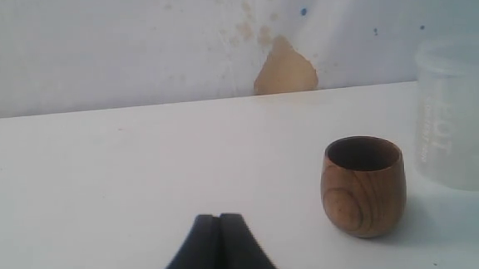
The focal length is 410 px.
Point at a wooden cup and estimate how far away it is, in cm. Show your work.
Location: (362, 186)
Opposite edges: (363, 136), (363, 237)
Apparent span = 237 − 136 = 101 px
Actual span ≈ 9.4 cm
Distance = focal length × actual span / apparent span = 410 × 9.4 / 101 = 38.2 cm
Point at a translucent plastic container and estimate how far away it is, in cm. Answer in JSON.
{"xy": [448, 113], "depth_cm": 40.6}
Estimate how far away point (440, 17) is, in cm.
60.7
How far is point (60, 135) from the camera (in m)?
0.673
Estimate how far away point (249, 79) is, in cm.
70.2
